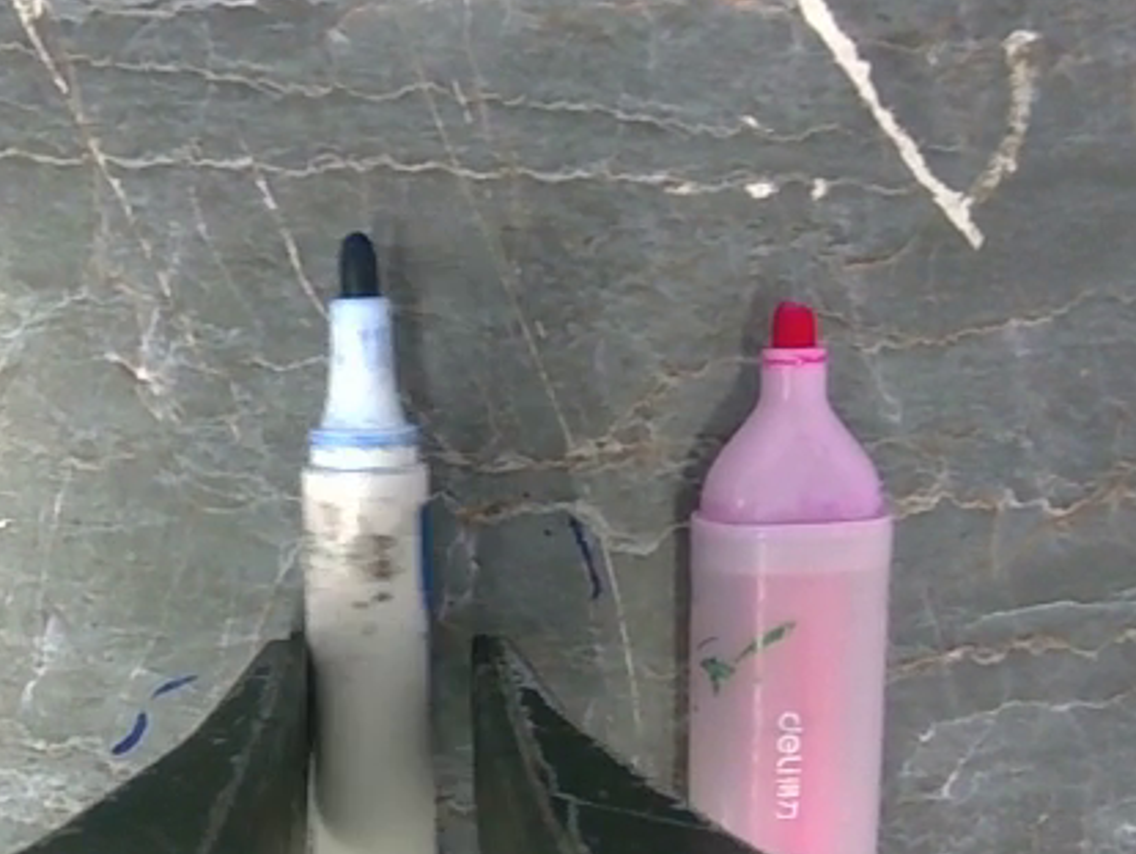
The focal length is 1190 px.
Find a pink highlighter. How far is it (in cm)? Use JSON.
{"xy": [791, 605], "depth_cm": 13.9}
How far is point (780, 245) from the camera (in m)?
0.144
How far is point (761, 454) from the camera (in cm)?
13.9
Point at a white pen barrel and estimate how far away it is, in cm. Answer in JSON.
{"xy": [369, 550], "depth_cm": 13.5}
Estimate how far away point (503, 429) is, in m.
0.148
